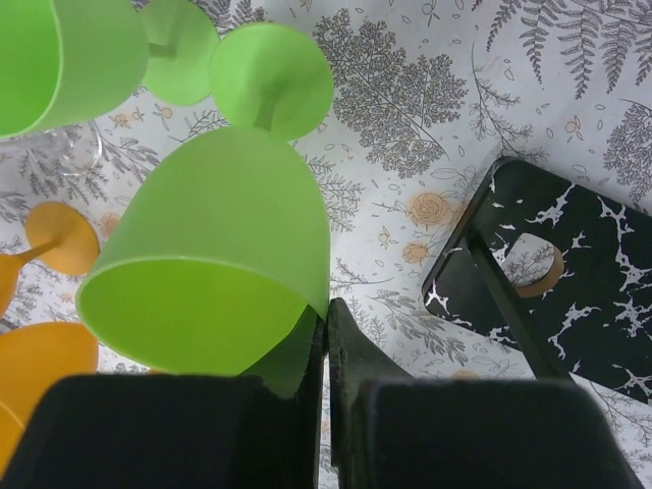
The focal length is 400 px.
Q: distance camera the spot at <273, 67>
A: Approximately 22.5 cm
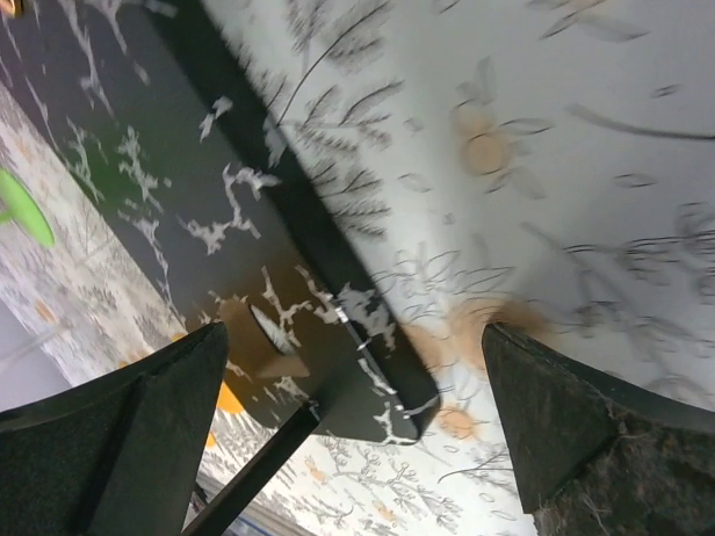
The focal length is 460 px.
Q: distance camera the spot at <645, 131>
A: Approximately 9.6 cm
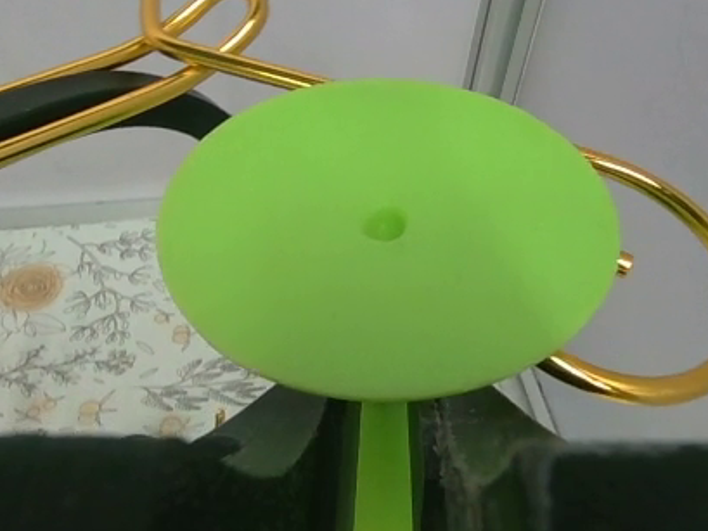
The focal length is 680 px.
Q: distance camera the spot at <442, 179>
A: Approximately 11.5 cm
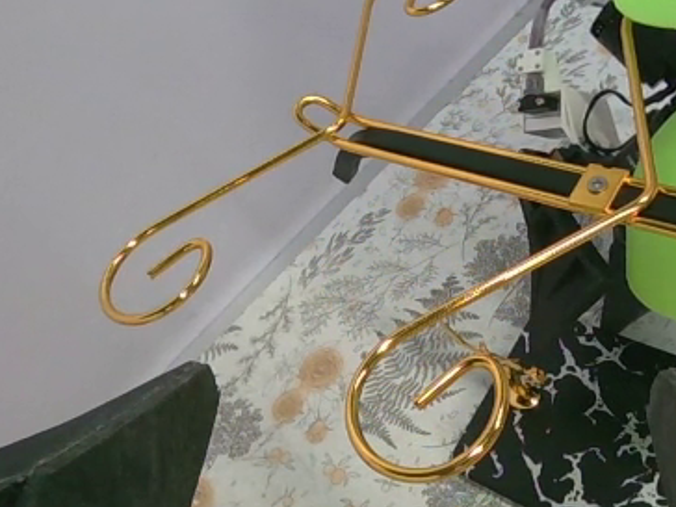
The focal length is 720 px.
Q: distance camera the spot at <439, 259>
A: Approximately 62.6 cm
